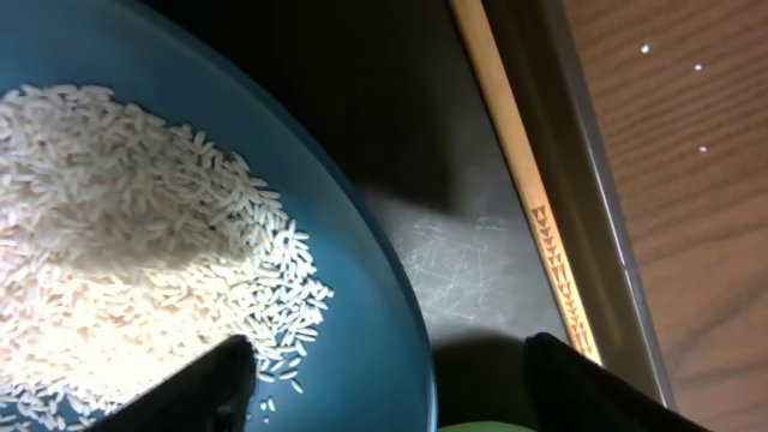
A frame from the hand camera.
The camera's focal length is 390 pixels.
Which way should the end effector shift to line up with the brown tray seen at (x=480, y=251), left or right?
right
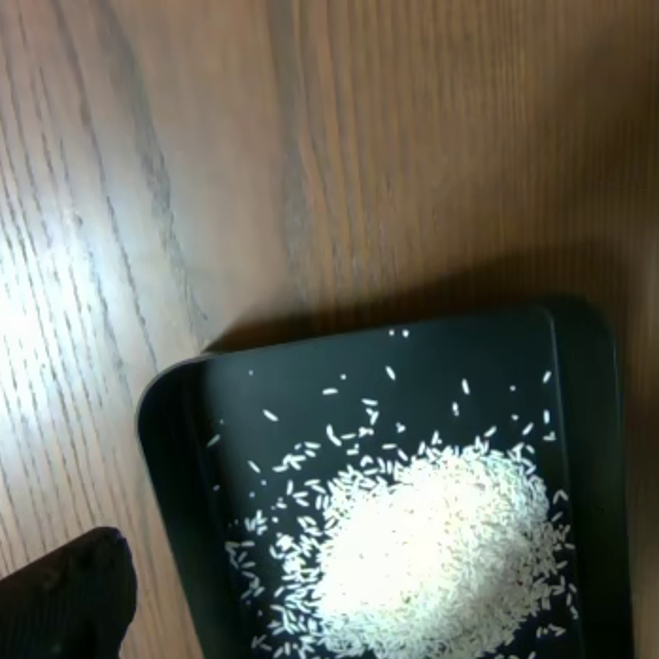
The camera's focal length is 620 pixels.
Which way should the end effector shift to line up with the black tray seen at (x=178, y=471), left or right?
left
